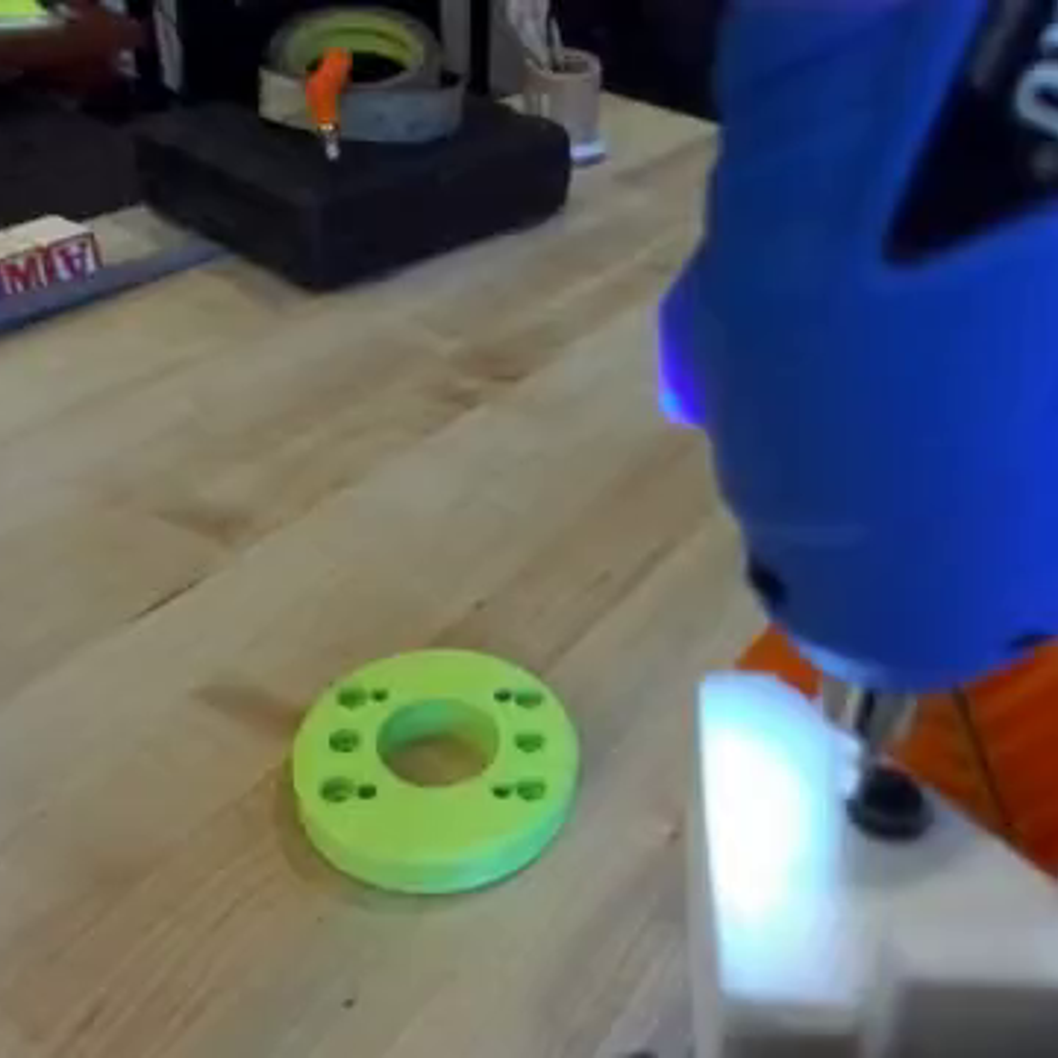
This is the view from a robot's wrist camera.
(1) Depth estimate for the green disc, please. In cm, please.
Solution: 31.1 centimetres
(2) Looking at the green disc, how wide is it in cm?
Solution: 8.7 centimetres
